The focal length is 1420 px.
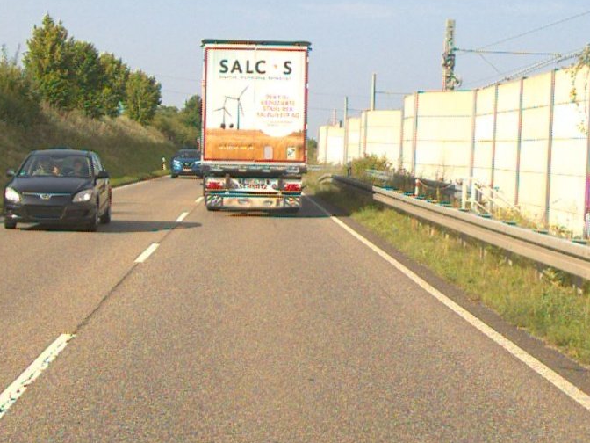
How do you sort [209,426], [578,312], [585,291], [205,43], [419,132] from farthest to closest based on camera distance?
[419,132] → [205,43] → [585,291] → [578,312] → [209,426]

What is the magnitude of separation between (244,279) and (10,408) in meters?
8.97

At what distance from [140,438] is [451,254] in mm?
13293

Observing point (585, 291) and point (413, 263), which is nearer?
point (585, 291)

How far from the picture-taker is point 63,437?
7.58 metres

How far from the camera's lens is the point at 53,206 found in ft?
90.4

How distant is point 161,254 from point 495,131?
3428 cm

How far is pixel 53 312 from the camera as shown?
13189 millimetres

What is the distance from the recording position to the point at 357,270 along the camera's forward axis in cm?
1882

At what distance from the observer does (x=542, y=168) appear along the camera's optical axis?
44.8 metres

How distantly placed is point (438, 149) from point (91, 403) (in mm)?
53274

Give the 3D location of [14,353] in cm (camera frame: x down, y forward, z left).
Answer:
(92, 1042, 206)

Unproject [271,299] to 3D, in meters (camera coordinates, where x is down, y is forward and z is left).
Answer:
(0.77, 14.86, 0.24)

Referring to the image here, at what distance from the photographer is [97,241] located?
23.4 meters

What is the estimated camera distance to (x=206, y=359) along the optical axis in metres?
10.4

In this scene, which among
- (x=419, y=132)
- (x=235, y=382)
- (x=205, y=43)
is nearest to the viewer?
(x=235, y=382)

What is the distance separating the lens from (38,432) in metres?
7.61

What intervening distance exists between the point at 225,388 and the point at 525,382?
2051mm

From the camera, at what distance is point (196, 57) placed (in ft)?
108

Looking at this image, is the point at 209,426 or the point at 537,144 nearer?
the point at 209,426

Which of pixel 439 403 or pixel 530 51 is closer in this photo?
pixel 439 403

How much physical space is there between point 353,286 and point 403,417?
26.6 ft

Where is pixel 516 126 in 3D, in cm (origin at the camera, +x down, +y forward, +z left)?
(-316, 4933, -771)
